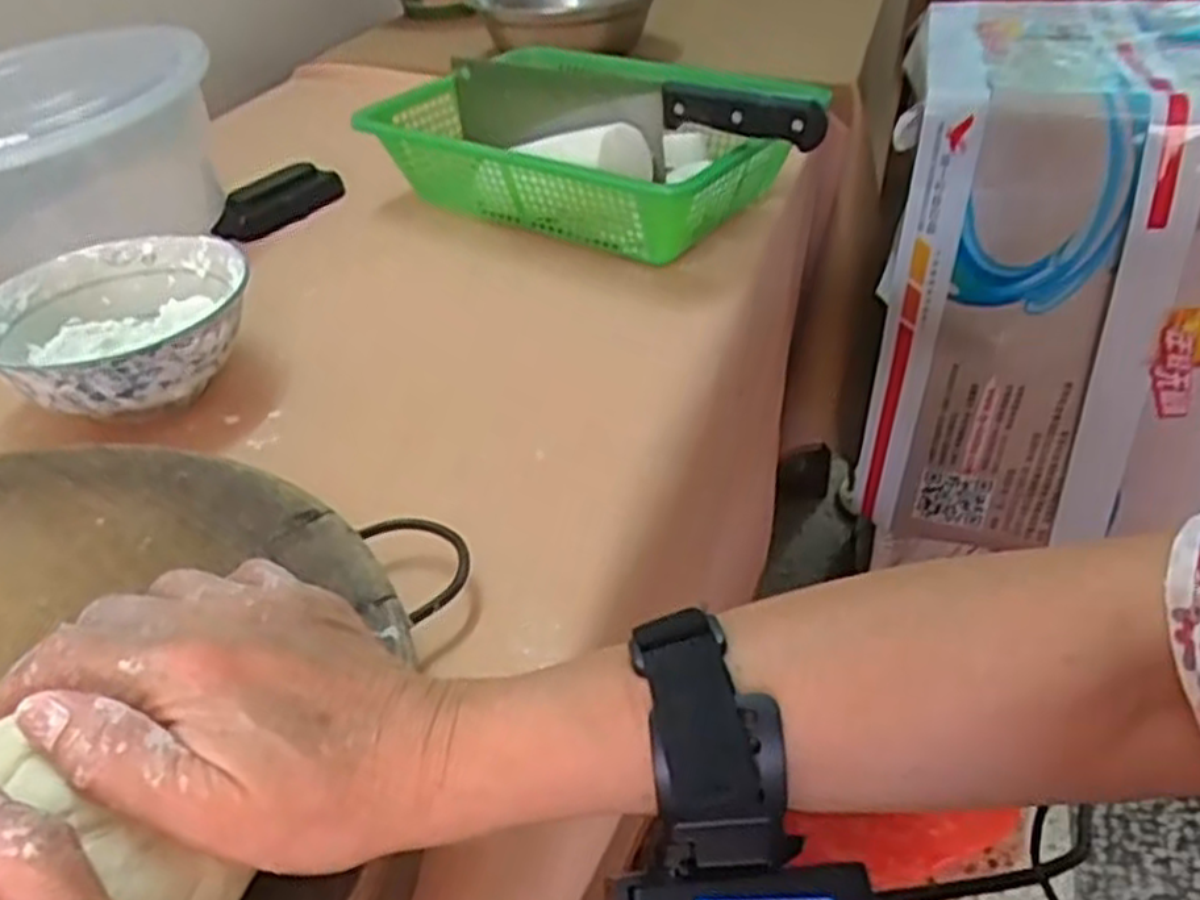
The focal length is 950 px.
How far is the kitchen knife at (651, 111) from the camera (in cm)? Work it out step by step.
Opposite edges: (455, 91), (824, 140)
Physical size across the view ≈ 26.5 cm
Size in the image = √((824 − 455)² + (140 − 91)²) = 372 px
Depth = focal length × physical size ÷ size in the image = 950 × 26.5 ÷ 372 = 67.7 cm
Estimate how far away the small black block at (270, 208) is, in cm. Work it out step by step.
Opposite edges: (211, 233), (337, 173)
Physical size across the view ≈ 11.2 cm
Size in the image = √((337 − 211)² + (233 − 173)²) = 140 px
Depth = focal length × physical size ÷ size in the image = 950 × 11.2 ÷ 140 = 76.0 cm
